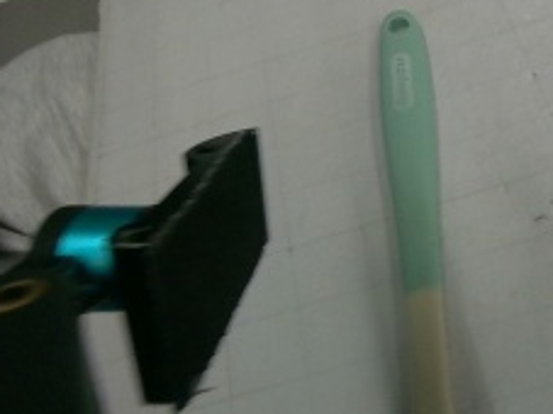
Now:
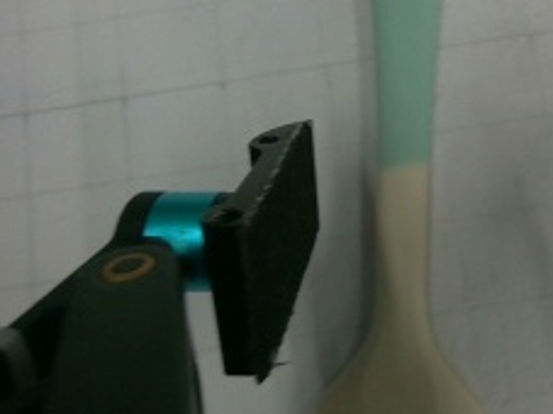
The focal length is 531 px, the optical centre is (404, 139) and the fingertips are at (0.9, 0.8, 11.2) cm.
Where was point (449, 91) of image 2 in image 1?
[452, 232]
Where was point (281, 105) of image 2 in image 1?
[331, 258]
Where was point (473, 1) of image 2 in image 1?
[462, 166]
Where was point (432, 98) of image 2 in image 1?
[440, 239]
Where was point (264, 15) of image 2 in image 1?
[316, 198]
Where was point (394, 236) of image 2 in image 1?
[420, 344]
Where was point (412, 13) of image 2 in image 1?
[419, 181]
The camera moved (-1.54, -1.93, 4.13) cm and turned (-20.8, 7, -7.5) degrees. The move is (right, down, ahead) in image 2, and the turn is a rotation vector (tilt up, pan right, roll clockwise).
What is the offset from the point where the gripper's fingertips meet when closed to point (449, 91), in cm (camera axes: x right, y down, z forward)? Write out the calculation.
Match in image 1: (452, 232)
Lens distortion: small
With the camera's turn undone = (452, 232) rotated by (20.8, -7, 7.5) degrees = (387, 39)
Shift in x = 387 − 449 = -62 px
Pixels from centre = 387 − 404 = -17 px
Depth = (focal length × move right − pixels from centre × move ahead) ÷ shift = (531 × (-1.54) − (-17) × 4.13) ÷ (-62) = (-817.74 − (-70.21)) ÷ (-62) = -747.53 ÷ (-62) = 12.1 cm
Right of the camera = (x − centre x) × depth ÷ focal length = (449 − 404) × 12.1 ÷ 531 = 1.0 cm
Down from the camera = (y − centre y) × depth ÷ focal length = (91 − 139) × 12.1 ÷ 531 = -1.1 cm
From the fingertips = (right, down, depth) − fingertips = (1.0, -1.1, 12.1) − (0.9, 0.8, 11.2) = (0.1, -1.9, 0.9) cm
Between the fingers? maybe
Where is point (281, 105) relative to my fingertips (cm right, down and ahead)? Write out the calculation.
Match in image 1: (331, 258)
Lens distortion: small
With the camera's turn undone = (331, 258) rotated by (20.8, -7, 7.5) degrees = (262, 49)
Shift in y = 49 − 105 = -56 px
Pixels from centre = 49 − 139 = -90 px
Depth = (focal length × move down − pixels from centre × move ahead) ÷ shift = (531 × (-1.93) − (-90) × 4.13) ÷ (-56) = (-1024.83 − (-371.7)) ÷ (-56) = -653.13 ÷ (-56) = 11.7 cm
Right of the camera = (x − centre x) × depth ÷ focal length = (281 − 404) × 11.7 ÷ 531 = -2.7 cm
Down from the camera = (y − centre y) × depth ÷ focal length = (105 − 139) × 11.7 ÷ 531 = -0.7 cm
From the fingertips = (right, down, depth) − fingertips = (-2.7, -0.7, 11.7) − (0.9, 0.8, 11.2) = (-3.6, -1.5, 0.5) cm
Between the fingers? maybe
